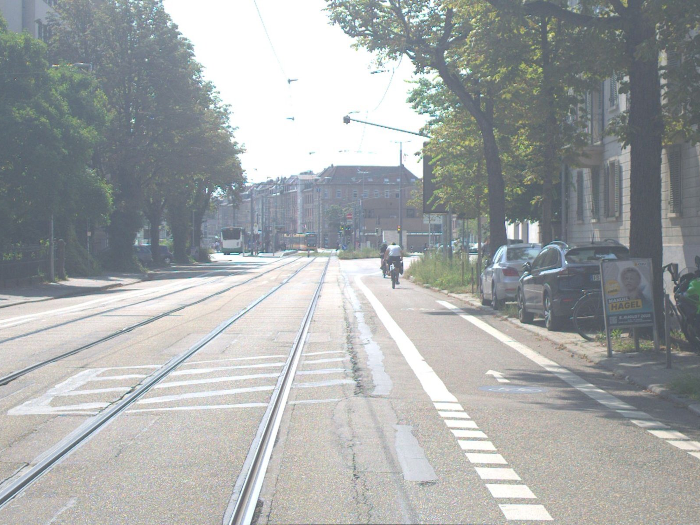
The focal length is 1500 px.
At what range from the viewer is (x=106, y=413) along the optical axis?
1353 centimetres

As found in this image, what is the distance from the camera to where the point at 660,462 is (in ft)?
35.9

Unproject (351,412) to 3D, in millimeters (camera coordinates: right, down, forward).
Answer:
(8, 1354, 13622)

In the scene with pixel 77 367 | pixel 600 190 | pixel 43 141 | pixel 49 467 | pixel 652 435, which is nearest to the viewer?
pixel 49 467

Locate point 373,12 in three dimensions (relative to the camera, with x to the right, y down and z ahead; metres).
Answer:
(0.59, -6.33, 38.18)

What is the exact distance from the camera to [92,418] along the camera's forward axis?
12.9 meters

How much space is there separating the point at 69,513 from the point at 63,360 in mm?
10935

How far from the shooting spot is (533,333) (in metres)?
25.9

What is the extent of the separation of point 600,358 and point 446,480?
36.0 feet

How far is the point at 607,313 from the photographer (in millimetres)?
22151

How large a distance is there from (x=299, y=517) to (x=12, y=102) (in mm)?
46986

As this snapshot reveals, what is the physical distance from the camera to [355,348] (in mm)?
21320

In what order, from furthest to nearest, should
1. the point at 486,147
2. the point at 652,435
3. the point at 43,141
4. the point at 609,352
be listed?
the point at 43,141 > the point at 486,147 > the point at 609,352 > the point at 652,435

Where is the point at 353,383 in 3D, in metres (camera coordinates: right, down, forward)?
(0.04, 1.30, 16.27)

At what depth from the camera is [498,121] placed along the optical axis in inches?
1508

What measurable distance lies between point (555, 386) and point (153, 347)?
6819mm

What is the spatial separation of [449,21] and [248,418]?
25.7 metres

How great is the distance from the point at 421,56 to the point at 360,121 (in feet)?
61.3

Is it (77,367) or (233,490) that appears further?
(77,367)

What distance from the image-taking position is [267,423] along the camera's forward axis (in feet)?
41.7

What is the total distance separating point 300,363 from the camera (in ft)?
62.7

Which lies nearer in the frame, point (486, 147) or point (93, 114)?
point (486, 147)

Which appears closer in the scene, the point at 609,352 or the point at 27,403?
the point at 27,403
